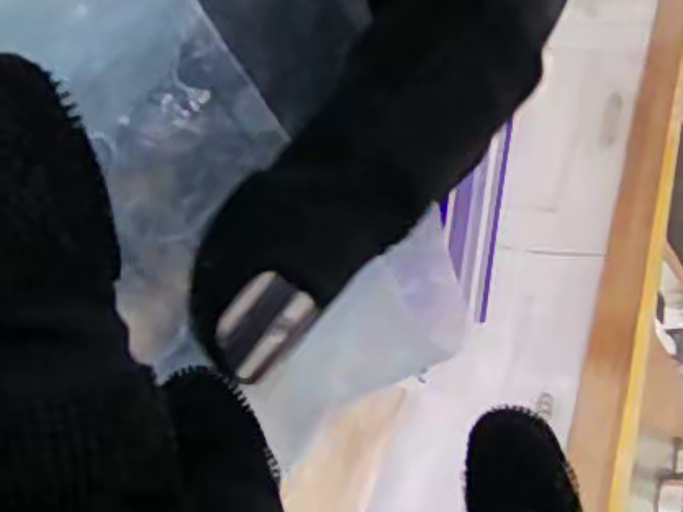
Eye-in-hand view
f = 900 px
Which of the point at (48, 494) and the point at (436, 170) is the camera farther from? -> The point at (436, 170)
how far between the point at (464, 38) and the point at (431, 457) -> 20.6 inches
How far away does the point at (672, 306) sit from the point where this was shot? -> 27.2 inches
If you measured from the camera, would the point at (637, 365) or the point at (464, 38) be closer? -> The point at (464, 38)
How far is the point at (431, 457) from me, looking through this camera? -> 24.8 inches
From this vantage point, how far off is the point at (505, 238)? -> 30.5 inches
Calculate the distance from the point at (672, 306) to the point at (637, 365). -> 2.5 inches
